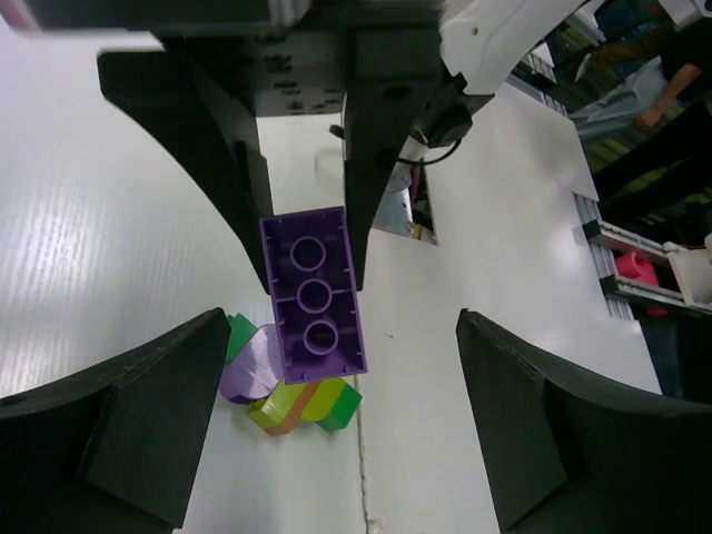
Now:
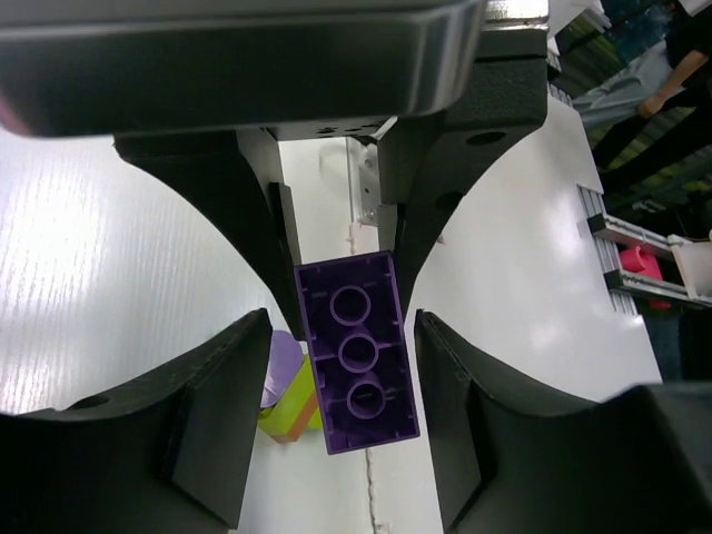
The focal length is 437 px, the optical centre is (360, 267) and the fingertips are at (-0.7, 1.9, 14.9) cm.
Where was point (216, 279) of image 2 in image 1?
[211, 275]
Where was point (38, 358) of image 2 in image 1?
[35, 346]
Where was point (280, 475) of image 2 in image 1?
[273, 469]
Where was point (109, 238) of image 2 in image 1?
[108, 233]
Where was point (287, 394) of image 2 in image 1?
[279, 387]
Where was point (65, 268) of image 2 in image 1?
[64, 260]
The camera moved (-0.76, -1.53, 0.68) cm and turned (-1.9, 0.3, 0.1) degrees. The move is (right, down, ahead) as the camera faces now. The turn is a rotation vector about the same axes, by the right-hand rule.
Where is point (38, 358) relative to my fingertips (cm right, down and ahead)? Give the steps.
Match in image 1: (35, 346)
Lens distortion: small
Without the rotation = (35, 346) rotated by (1.9, -0.3, -0.1) degrees = (33, 332)
Parallax in y = 332 - 358 = -26 px
Pixels from centre = 332 - 267 = 65 px
Depth = (focal length * move down - pixels from centre * move ahead) / parallax = (437 * (-1.53) - 65 * 0.68) / (-26) = (-668.61 - 44.2) / (-26) = -712.81 / (-26) = 27.4 cm
Right of the camera ~ -20.5 cm
Down from the camera ~ 5.8 cm
From the fingertips = (right, down, depth) - fingertips = (-20.5, 5.8, 27.4) - (-0.7, 1.9, 14.9) = (-19.8, 3.9, 12.5) cm
If I closed now, would that point be between the fingertips? no
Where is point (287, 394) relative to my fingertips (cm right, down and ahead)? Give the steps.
Match in image 1: (279, 387)
Lens distortion: small
Without the rotation = (279, 387) rotated by (1.9, -0.3, -0.1) degrees = (278, 372)
Parallax in y = 372 - 394 = -22 px
Pixels from centre = 372 - 267 = 105 px
Depth = (focal length * move down - pixels from centre * move ahead) / parallax = (437 * (-1.53) - 105 * 0.68) / (-22) = (-668.61 - 71.4) / (-22) = -740.01 / (-22) = 33.6 cm
Right of the camera = (x - centre x) * depth / focal length = (287 - 360) * 33.6 / 437 = -5.6 cm
Down from the camera = (y - centre y) * depth / focal length = (394 - 267) * 33.6 / 437 = 9.8 cm
From the fingertips = (right, down, depth) - fingertips = (-5.6, 9.8, 33.6) - (-0.7, 1.9, 14.9) = (-4.9, 7.9, 18.7) cm
If I closed now, would that point be between the fingertips? no
